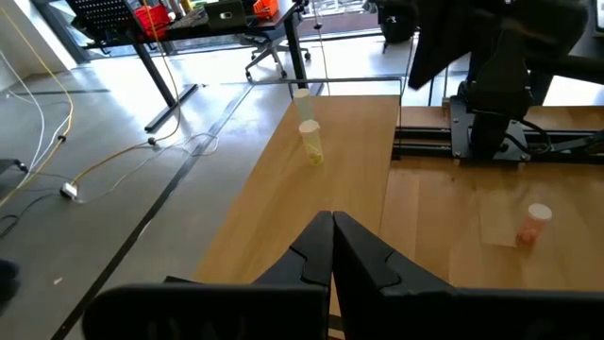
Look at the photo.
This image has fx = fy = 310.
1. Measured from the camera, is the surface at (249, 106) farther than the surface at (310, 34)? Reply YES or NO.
NO
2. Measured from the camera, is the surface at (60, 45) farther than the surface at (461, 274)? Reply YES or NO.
YES
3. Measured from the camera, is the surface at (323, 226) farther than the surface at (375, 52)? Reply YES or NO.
NO
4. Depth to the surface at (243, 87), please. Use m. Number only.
3.15
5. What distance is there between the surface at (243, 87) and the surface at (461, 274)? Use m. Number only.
3.03
